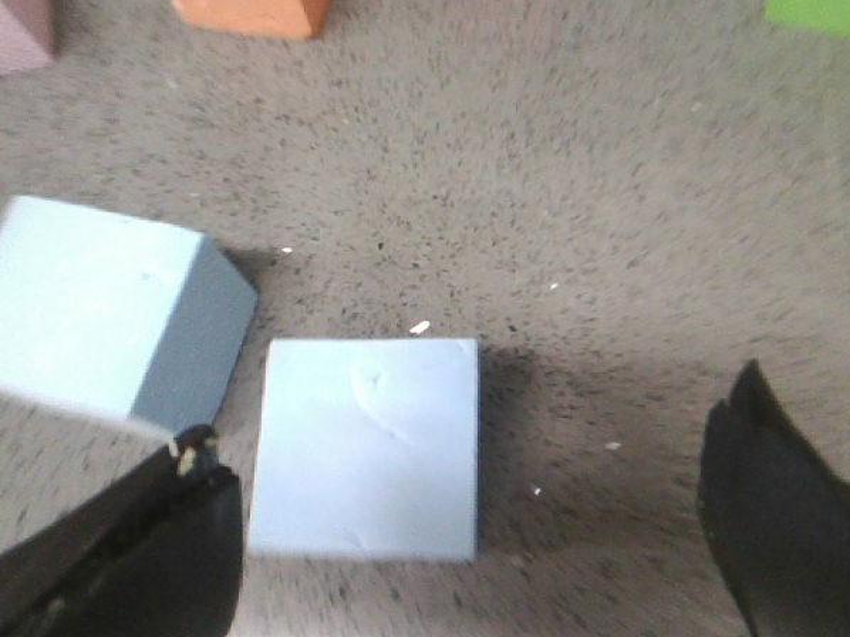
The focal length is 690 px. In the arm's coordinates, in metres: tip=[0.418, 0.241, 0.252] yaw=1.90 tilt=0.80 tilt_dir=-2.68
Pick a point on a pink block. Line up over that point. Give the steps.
Pink block: pixel (26, 31)
Where the gripper would land: (516, 531)
Offset right in the picture ≈ -0.182 m
Offset up in the picture ≈ 0.195 m
Picture right, in the arm's axes = (cos(yaw), sin(yaw)) = (cos(1.90), sin(1.90)) = (-0.323, 0.946)
Picture up, in the arm's axes = (-sin(yaw), cos(yaw)) = (-0.946, -0.323)
Move = offset right × picture right + offset up × picture up = -0.182 × (-0.323, 0.946) + 0.195 × (-0.946, -0.323) = (-0.126, -0.235) m
Target = tip + move = (0.418, 0.241) + (-0.126, -0.235) = (0.292, 0.006) m
Distance to move = √((-0.126)² + (-0.235)²) = 0.267 m
Lined up before the move (within 0.02 m)? 0.267 ≥ 0.02, so no
